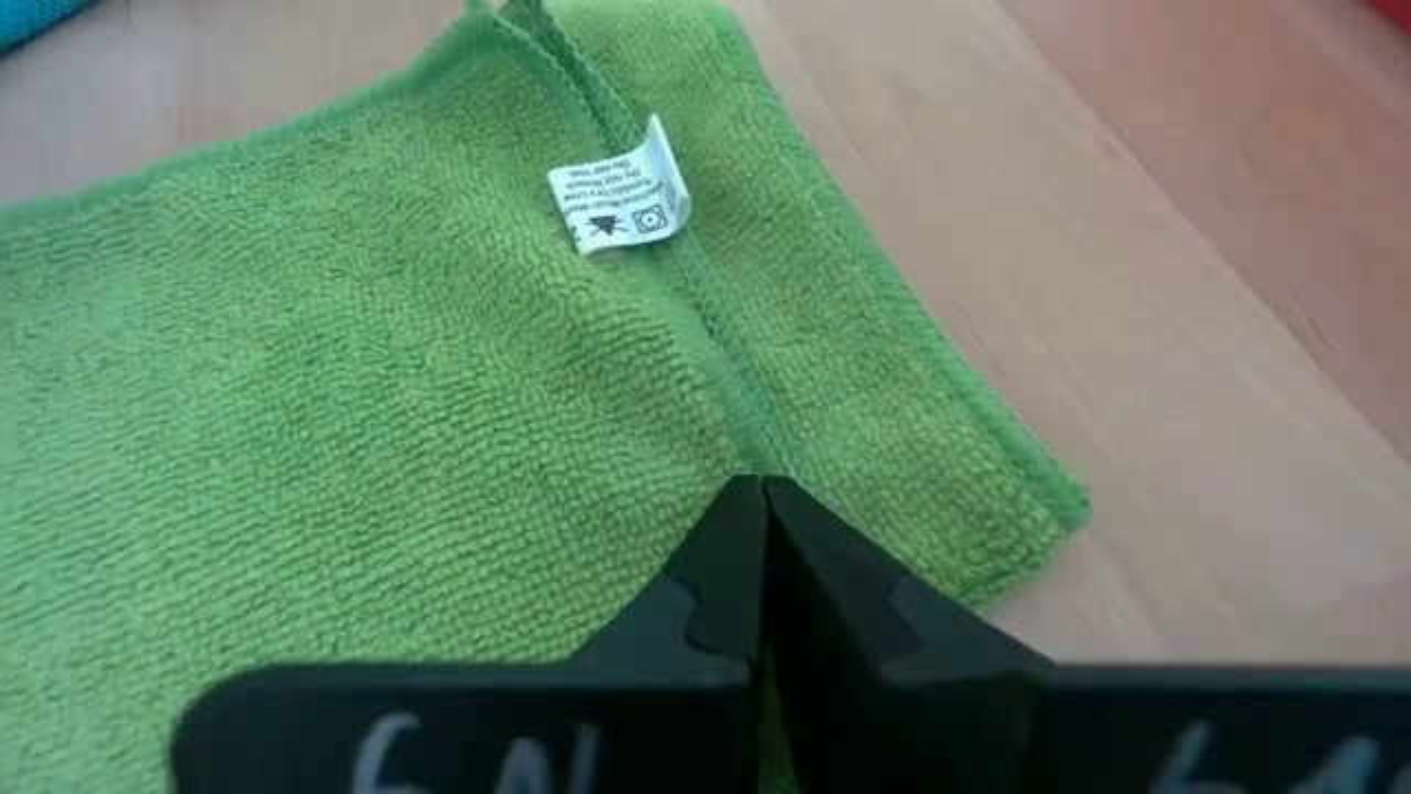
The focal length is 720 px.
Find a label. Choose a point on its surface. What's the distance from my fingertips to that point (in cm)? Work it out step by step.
Where the fingertips would meet: at (773, 514), depth ≈ 10.9 cm
Label: at (622, 204), depth ≈ 12.6 cm
Forward = object depth - fingertip depth = 12.6 - 10.9 = 1.7 cm
Right of the fingertips ≈ -2.5 cm
Down from the fingertips ≈ -5.2 cm
Straight-line distance = √(forward² + right² + down²) = √(1.7² + (-2.5)² + (-5.2)²) = 6.0 cm
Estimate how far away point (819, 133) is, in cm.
12.7
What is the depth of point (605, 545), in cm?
10.6
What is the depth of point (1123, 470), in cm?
9.7
